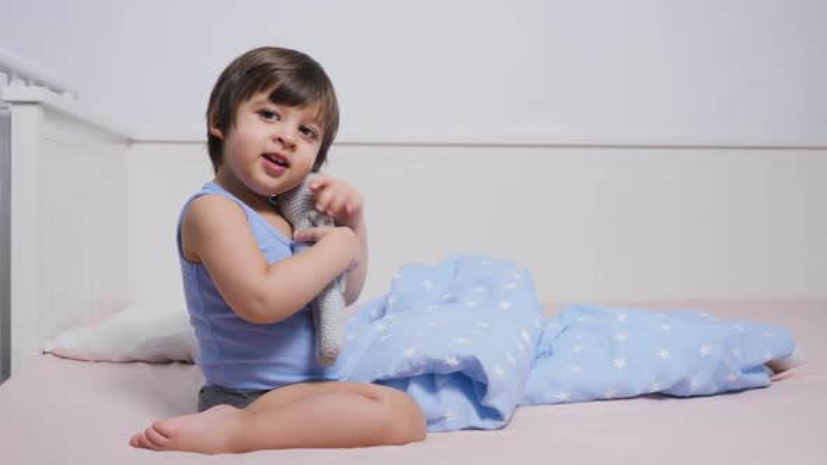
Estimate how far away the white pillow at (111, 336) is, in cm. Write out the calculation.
Endpoints: (45, 345), (198, 345)
Real size ≈ 21.1 cm
Size in pixels = 198 - 45 = 153 px
Focal length ≈ 900 px
Distance from the camera = focal length × real size / size in pixels = 900 × 21.1 / 153 = 124.1 cm
